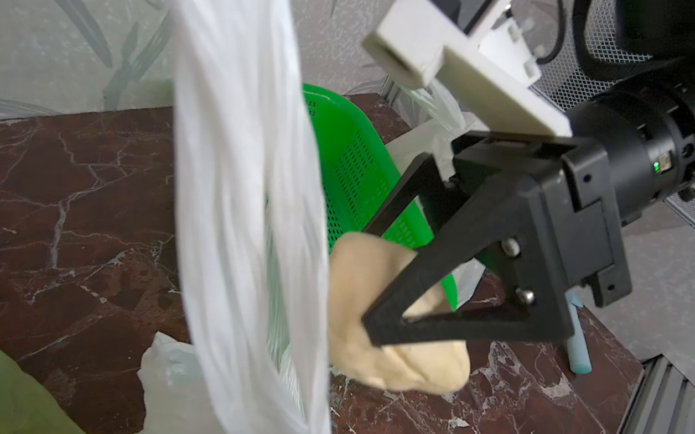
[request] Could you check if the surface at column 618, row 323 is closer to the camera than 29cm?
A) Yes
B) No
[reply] B
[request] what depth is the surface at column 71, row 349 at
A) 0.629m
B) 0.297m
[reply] B
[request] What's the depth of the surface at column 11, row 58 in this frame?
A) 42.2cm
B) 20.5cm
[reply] A
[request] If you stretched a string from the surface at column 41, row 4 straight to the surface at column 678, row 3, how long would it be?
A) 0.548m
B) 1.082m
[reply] A
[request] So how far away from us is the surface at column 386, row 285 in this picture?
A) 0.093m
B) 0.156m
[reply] B
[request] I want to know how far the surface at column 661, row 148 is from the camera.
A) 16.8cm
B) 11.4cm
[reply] A
